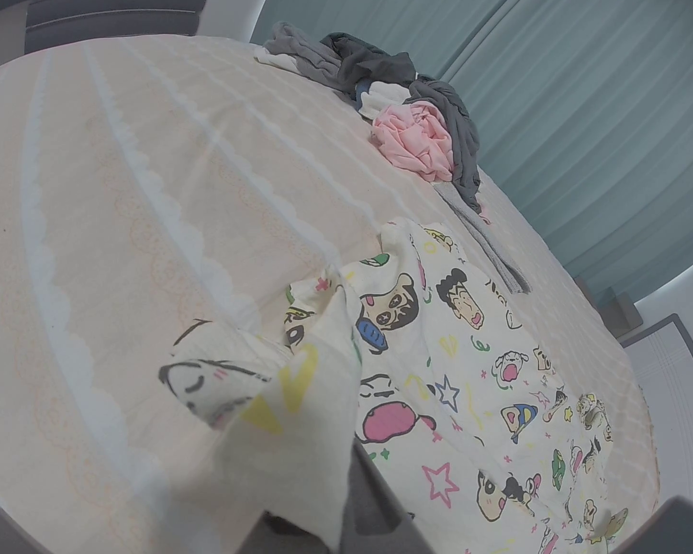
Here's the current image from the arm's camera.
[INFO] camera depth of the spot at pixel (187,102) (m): 0.21
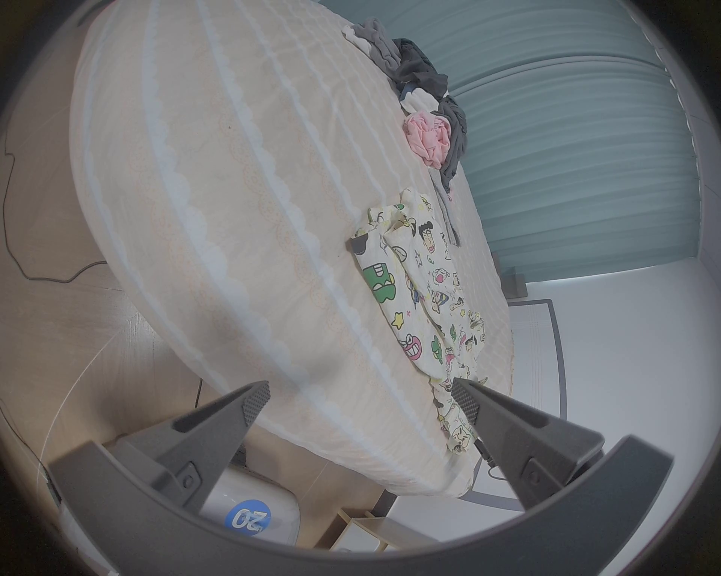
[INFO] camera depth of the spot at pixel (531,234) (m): 1.28
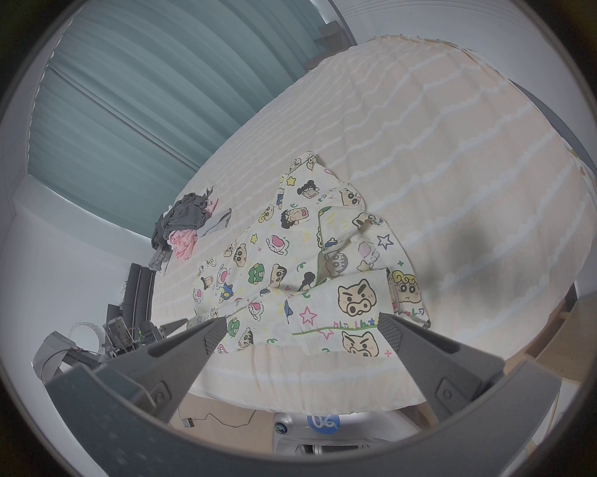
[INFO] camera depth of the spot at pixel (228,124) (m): 1.18
